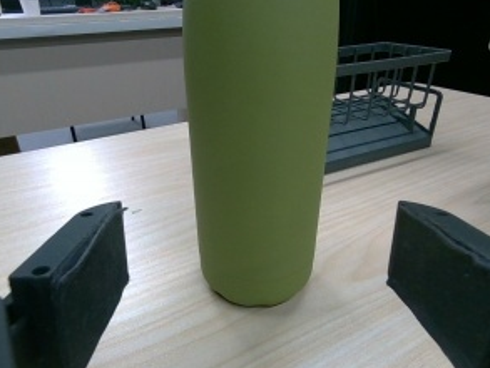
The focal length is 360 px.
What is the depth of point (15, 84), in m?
1.339
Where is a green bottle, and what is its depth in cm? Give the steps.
Location: (260, 146)
Endpoints: (191, 150), (325, 150)
Span in pixels = 325 − 191 = 134 px
True span ≈ 6.7 cm
Distance from the camera = focal length × true span ÷ span in pixels = 360 × 6.7 ÷ 134 = 18.0 cm
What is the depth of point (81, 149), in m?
0.452
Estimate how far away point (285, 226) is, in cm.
18.7
